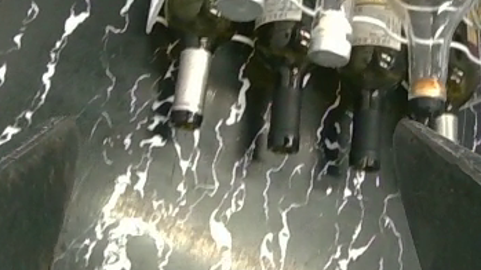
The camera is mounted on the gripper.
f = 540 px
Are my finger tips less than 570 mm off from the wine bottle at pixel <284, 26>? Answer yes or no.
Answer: Yes
